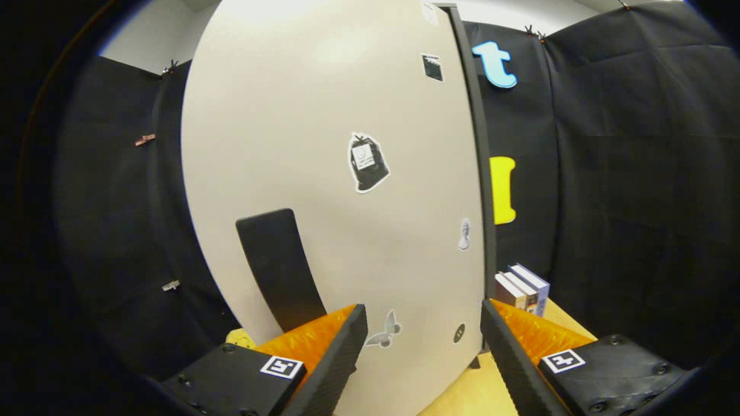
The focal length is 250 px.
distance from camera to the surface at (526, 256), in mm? 944
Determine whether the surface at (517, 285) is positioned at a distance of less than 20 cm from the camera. no
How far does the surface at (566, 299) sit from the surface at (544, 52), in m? 1.443
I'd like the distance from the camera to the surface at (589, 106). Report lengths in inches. 25.0
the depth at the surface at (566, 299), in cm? 87.5
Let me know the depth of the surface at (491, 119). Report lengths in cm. 82.8
